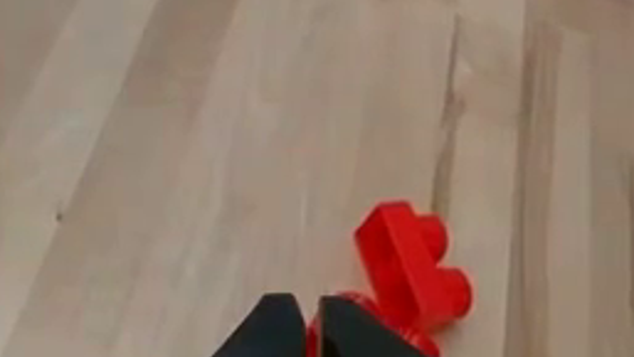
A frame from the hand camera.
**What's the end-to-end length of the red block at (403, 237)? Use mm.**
66 millimetres

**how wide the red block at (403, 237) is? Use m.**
0.04 metres

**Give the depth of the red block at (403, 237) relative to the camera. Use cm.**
40 centimetres

